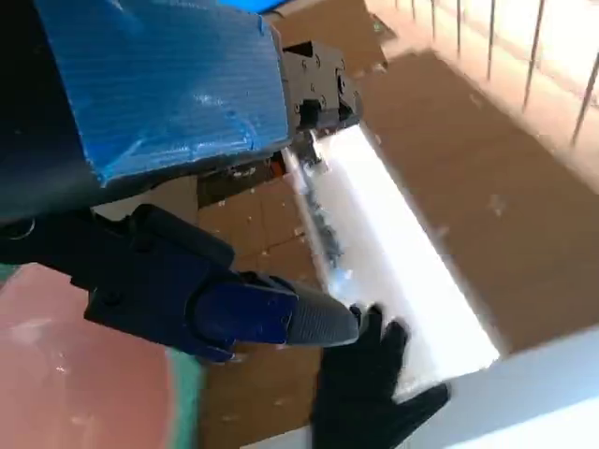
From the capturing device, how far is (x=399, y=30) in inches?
165.46

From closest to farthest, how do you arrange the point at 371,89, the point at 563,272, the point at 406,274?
the point at 563,272
the point at 406,274
the point at 371,89

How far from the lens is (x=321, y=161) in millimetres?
3394

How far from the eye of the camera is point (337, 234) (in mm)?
2790

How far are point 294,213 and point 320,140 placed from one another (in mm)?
1179

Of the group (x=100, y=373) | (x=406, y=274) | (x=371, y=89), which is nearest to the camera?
(x=100, y=373)

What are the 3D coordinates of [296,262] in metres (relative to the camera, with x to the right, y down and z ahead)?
(-0.013, 0.237, 2.462)

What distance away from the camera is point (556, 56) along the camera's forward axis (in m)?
2.756

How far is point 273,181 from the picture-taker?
3.049m

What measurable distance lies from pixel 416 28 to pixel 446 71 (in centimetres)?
142.3

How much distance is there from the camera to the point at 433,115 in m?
2.772

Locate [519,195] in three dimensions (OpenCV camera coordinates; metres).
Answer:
(1.210, -0.174, 1.987)

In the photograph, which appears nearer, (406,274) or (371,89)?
(406,274)

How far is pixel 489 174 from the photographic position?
2170 millimetres

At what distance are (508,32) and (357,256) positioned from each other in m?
2.432

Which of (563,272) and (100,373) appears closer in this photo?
(100,373)

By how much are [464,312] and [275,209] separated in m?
1.553

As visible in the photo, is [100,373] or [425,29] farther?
[425,29]

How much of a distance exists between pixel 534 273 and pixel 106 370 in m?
1.840

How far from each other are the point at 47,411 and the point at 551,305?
181.4 cm

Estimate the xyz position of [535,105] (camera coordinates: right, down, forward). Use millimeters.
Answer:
(1829, -937, 2797)

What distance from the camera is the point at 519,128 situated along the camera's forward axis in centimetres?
229.3

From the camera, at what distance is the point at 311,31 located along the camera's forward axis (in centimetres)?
353.7
